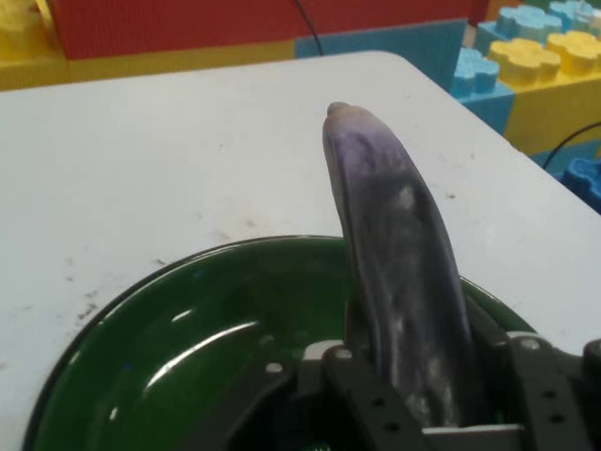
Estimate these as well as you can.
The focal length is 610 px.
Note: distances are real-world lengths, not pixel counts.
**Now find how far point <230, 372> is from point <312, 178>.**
Roughly 17.9 cm in a straight line.

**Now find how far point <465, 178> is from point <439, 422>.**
Roughly 31.1 cm in a straight line.

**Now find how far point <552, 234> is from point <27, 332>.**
Roughly 31.4 cm in a straight line.

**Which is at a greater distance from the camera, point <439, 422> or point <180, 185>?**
Point <180, 185>, I'd say.

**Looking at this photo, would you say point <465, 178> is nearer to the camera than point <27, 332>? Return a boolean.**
False

